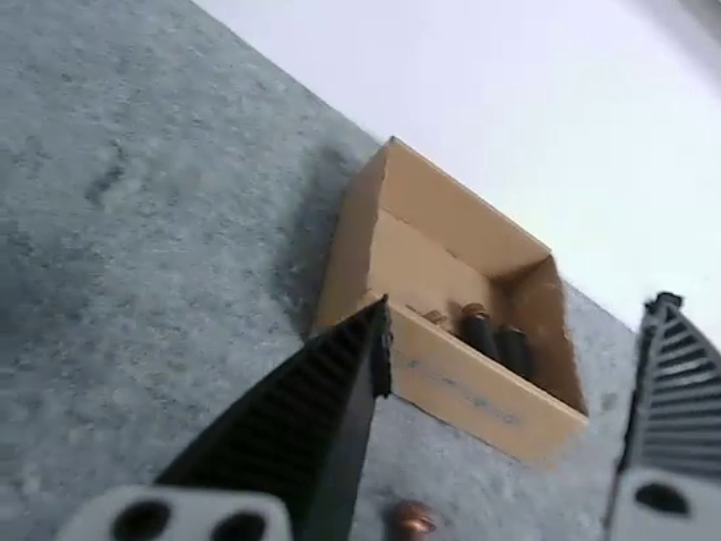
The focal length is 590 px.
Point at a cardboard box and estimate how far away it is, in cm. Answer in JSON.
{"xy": [418, 240], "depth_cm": 42.1}
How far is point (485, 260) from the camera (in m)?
0.44
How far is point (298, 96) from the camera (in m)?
0.44
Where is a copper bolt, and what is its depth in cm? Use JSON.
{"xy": [413, 521], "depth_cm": 25.5}
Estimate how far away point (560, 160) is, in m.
0.48
